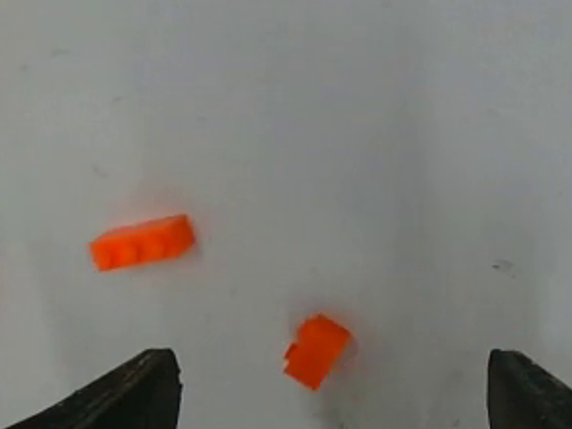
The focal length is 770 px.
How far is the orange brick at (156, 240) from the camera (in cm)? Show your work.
Physical size ≈ 2.5 cm
Endpoints: (93, 255), (194, 232)
Size in pixels = sqrt((194 - 93)^2 + (255 - 232)^2) = 104 px
Depth = focal length * physical size / size in pixels = 770 * 2.5 / 104 = 18.5 cm
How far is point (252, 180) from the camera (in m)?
0.176
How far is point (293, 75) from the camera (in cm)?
16.3
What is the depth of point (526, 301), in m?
0.171
